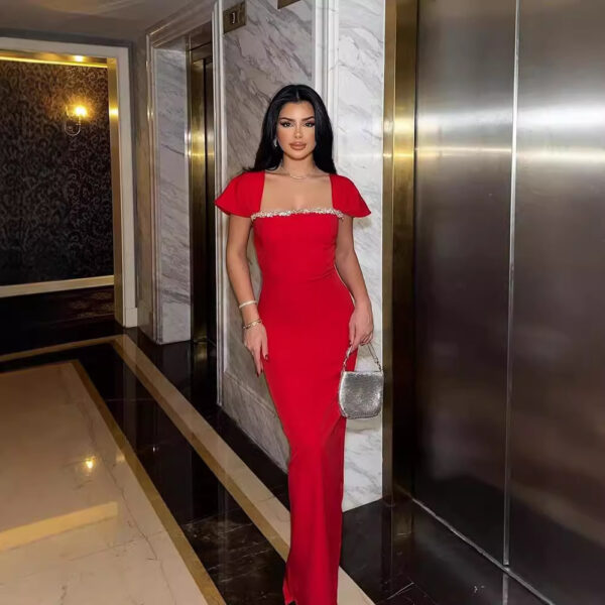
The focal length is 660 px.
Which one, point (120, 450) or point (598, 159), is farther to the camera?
point (120, 450)

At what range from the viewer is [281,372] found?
7.55 feet

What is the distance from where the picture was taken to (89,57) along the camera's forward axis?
19.6 ft

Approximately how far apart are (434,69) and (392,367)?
4.35 ft

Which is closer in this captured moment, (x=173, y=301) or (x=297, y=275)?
(x=297, y=275)

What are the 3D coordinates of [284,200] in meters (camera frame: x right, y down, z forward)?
(-0.06, -0.35, 2.27)

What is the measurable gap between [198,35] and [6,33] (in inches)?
70.9

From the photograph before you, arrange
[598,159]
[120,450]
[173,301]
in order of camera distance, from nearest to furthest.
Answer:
1. [598,159]
2. [120,450]
3. [173,301]

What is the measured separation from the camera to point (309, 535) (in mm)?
2273

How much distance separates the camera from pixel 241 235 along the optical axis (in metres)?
2.31

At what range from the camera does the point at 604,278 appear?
2156mm

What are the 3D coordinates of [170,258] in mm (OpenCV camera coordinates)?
(-1186, -395, 5906)

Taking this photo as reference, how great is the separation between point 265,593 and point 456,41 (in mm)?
2298

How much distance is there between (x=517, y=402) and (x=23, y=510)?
2295 mm

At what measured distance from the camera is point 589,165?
7.07ft

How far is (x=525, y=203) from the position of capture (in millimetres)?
2426

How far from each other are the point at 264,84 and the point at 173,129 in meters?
2.43

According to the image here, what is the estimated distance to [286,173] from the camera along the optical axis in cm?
231

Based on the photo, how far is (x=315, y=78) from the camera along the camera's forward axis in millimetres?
2898

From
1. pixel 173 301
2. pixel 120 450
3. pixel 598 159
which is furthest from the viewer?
pixel 173 301

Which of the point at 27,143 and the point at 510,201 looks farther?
the point at 27,143

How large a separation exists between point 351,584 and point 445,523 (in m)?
0.65

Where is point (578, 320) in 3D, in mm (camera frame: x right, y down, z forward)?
(952, 61, 2262)
